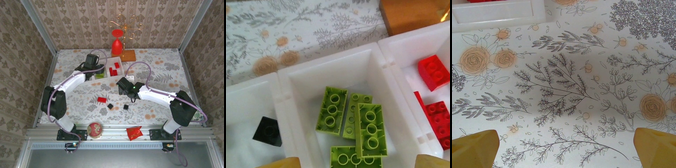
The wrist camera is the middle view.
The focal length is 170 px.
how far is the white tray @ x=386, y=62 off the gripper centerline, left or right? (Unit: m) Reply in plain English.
The off-center distance of the white tray @ x=386, y=62 from the gripper centerline is 0.034 m to the right.
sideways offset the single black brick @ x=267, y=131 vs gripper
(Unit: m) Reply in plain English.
With respect to the gripper tips, the lateral displacement of the single black brick @ x=267, y=131 is 0.115 m to the left.
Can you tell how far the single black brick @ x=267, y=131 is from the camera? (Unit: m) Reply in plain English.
From the lens, the single black brick @ x=267, y=131 is about 0.222 m away.
